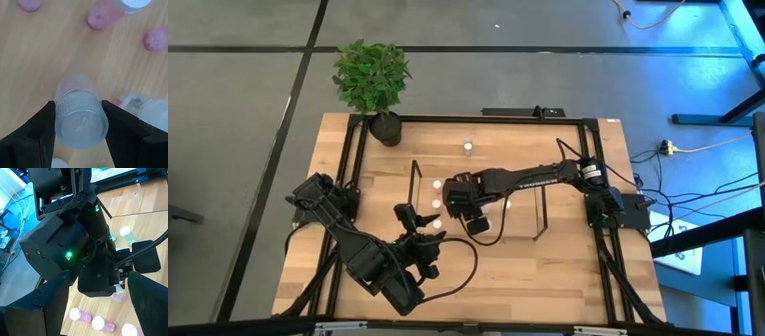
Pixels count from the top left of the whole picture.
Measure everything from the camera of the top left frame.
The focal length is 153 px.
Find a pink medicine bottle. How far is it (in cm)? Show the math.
Pixel: (80, 114)
Edges: (55, 111), (104, 111)
Size in pixels = 104 - 55 = 49 px
Real size: about 2.9 cm
Depth = focal length * real size / size in pixels = 153 * 2.9 / 49 = 9.1 cm
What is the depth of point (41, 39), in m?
0.145
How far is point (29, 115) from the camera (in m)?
0.148
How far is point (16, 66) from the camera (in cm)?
14.3
